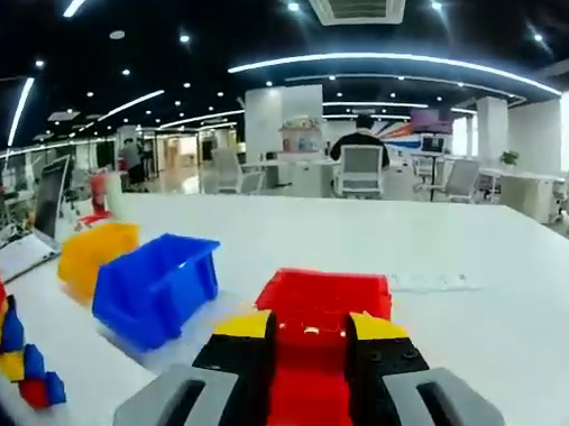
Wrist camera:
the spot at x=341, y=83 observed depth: 4.44 meters.
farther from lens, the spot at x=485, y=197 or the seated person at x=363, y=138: The spot at x=485, y=197.
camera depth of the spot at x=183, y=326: 0.25 meters.
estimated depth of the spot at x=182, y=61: 3.06 meters.
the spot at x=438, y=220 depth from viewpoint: 0.58 meters.
